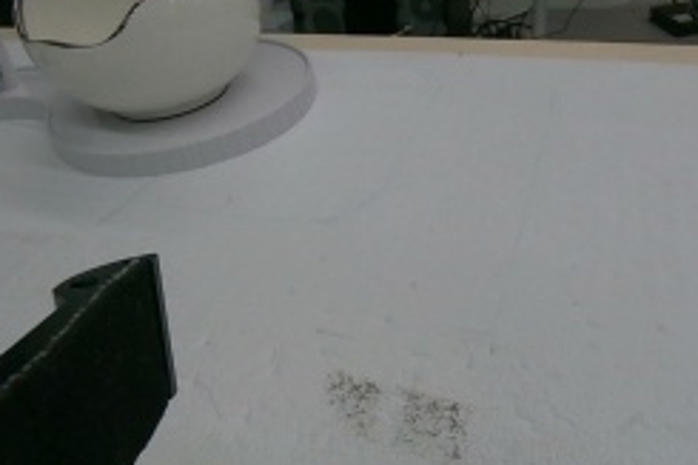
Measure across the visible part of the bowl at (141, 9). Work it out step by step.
True size ≈ 13.4 cm
Edge pixels: (15, 15), (257, 15)
Size in pixels = 257 − 15 = 242 px
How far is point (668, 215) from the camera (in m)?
0.272
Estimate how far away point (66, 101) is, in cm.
39.6
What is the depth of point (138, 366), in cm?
8.4
